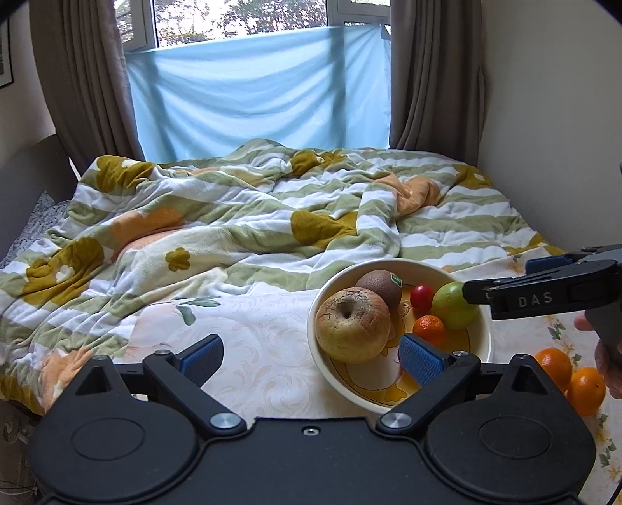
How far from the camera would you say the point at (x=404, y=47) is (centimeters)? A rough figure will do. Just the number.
92
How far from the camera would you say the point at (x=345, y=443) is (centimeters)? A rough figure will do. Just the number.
6
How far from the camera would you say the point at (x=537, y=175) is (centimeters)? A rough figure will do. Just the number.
78
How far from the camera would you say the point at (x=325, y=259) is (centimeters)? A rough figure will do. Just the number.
61
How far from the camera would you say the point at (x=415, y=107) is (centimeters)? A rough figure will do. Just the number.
111
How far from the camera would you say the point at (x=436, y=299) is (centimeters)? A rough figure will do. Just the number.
28
